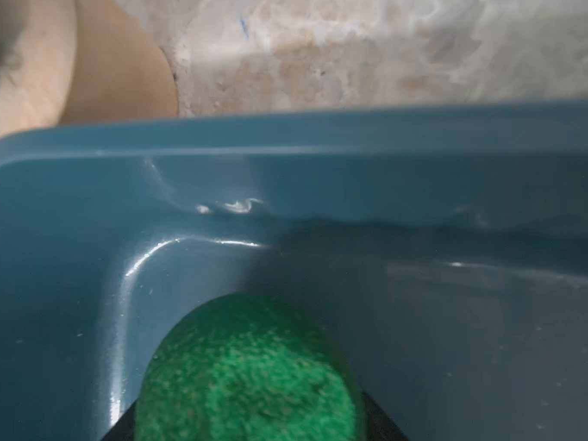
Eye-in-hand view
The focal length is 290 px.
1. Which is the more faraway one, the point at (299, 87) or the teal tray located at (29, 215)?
point at (299, 87)
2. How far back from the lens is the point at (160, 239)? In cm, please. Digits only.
11.4
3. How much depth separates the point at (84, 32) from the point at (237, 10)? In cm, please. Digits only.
3.8
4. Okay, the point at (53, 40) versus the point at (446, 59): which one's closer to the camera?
point at (53, 40)
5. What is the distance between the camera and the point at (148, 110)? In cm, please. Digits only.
10.5
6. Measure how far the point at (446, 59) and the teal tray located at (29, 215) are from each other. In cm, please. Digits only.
13.3
